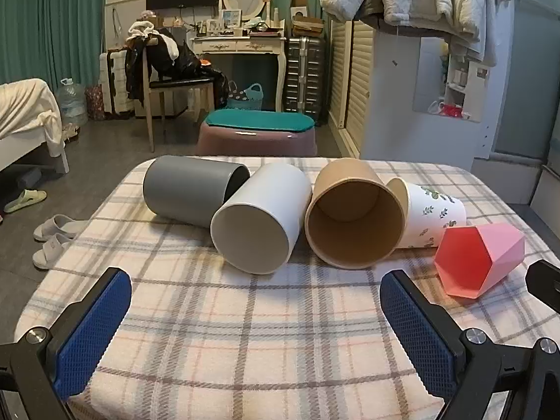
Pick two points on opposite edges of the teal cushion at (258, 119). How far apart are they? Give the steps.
Physical size ≈ 30.8 cm
Opposite edges: (207, 117), (314, 123)
Apparent size = sqrt((314 - 207)^2 + (123 - 117)^2) = 107 px
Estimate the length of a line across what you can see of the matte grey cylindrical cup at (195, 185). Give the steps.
Physical size ≈ 6.6 cm
Opposite edges: (190, 224), (199, 158)
Apparent size = sqrt((199 - 190)^2 + (224 - 158)^2) = 67 px
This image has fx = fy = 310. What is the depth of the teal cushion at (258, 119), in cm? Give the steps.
Distance = focal length * physical size / apparent size = 310 * 30.8 / 107 = 89.2 cm
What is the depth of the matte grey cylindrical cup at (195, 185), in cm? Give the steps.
Distance = focal length * physical size / apparent size = 310 * 6.6 / 67 = 30.5 cm
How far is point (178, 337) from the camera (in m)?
0.197
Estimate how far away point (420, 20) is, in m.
0.863
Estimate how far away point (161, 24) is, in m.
2.422
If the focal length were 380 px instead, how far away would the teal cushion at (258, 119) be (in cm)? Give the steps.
Distance = focal length * physical size / apparent size = 380 * 30.8 / 107 = 109.4 cm
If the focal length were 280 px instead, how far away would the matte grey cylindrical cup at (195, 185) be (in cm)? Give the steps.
Distance = focal length * physical size / apparent size = 280 * 6.6 / 67 = 27.6 cm
